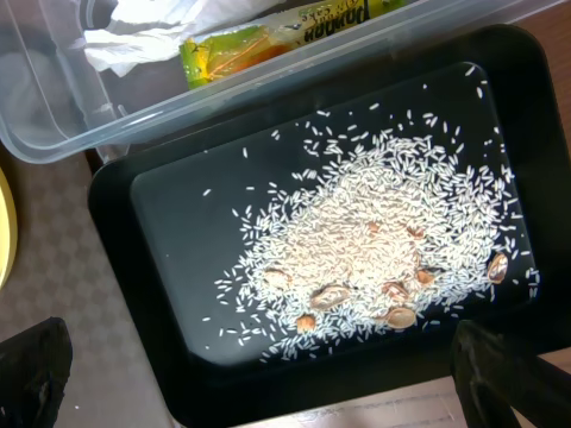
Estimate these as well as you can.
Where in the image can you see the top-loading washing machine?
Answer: not in frame
How far from the camera would you say the surface at (242, 89) is, in inches? A rough figure will do.
Answer: 6 inches
Point to the black tray.
Answer: (557, 262)
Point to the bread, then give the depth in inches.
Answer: can't see any bread
Checking: how far is the surface at (289, 320) from my camera right now, in inches? A rough figure will do.
Answer: 11 inches
